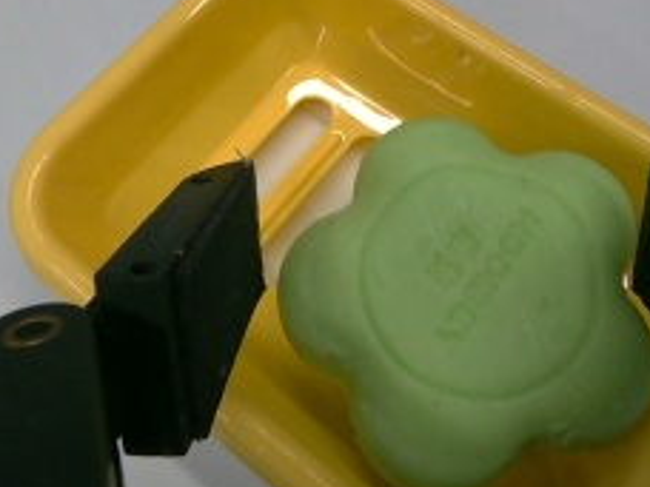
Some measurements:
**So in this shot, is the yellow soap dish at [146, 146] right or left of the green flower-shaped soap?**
Left

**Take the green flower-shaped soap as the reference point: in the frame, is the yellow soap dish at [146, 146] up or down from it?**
Up

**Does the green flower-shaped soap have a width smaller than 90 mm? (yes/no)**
Yes

